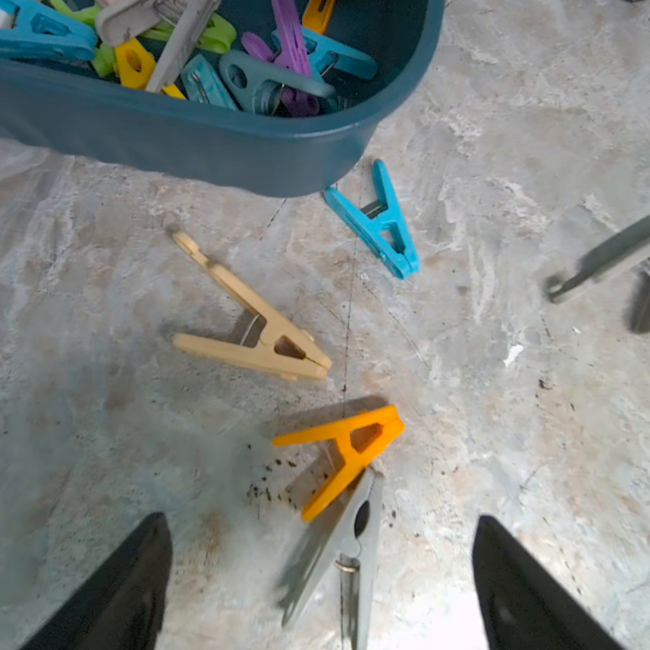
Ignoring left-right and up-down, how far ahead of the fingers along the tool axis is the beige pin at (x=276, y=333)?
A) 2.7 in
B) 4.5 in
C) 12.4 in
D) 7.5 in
A)
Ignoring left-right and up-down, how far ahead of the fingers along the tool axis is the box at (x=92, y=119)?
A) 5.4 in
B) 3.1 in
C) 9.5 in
B)
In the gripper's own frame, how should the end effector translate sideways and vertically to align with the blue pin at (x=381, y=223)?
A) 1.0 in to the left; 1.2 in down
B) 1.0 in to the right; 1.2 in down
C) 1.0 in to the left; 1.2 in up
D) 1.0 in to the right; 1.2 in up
D)
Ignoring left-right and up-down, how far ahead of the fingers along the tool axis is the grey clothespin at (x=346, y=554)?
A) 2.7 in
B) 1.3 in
B)
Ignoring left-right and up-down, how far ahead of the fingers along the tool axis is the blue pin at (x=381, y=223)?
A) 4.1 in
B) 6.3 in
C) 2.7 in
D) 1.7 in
A)
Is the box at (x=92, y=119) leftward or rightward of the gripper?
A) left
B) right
A)
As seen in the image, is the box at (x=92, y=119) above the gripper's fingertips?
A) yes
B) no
A)
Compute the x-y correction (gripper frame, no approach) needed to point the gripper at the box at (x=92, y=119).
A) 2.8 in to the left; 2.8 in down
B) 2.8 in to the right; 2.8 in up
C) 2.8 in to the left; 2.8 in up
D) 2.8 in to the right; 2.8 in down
C)
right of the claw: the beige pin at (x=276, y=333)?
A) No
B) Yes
A)
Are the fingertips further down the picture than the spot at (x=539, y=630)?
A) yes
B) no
B)
